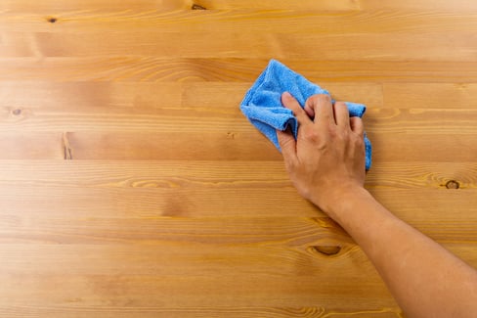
The Euclidean distance from the blue microfiber cloth at (273, 107) to the surface at (21, 8) measures 14.9 inches.
Of the surface at (301, 149) and the surface at (21, 8), the one farther from the camera is the surface at (21, 8).
The camera sees the blue microfiber cloth at (273, 107) at a depth of 24.0 inches.
The picture puts the surface at (166, 125) at a depth of 24.5 inches.
The surface at (388, 48) is at a depth of 25.9 inches.
